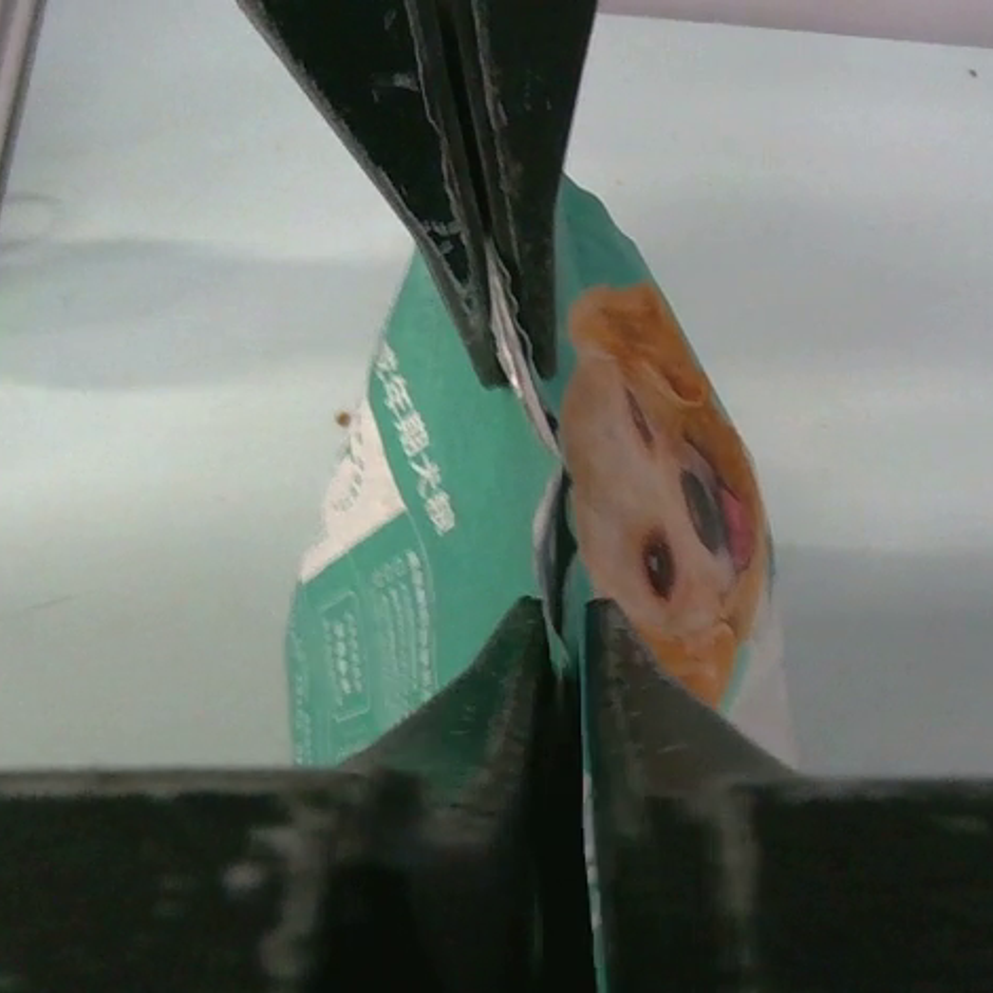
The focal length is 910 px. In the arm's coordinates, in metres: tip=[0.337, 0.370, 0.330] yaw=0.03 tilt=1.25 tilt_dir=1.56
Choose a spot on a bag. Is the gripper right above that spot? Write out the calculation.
Bag: pixel (402, 550)
Where the gripper would land: (482, 775)
Gap right in the image ≈ -0.030 m
Gap up in the image ≈ 0.027 m
Image right, in the arm's axes = (cos(yaw), sin(yaw)) = (cos(0.03), sin(0.03)) = (1.000, 0.030)
Image up, in the arm's axes = (-sin(yaw), cos(yaw)) = (-0.030, 1.000)
Move = gap right × image right + gap up × image up = -0.030 × (1.000, 0.030) + 0.027 × (-0.030, 1.000) = (-0.031, 0.026) m
New position = tip + move = (0.337, 0.370) + (-0.031, 0.026) = (0.306, 0.396) m
Distance to move = √((-0.031)² + 0.026²) = 0.040 m
Lined up (within 0.02 m)? 0.040 ≥ 0.02, so no
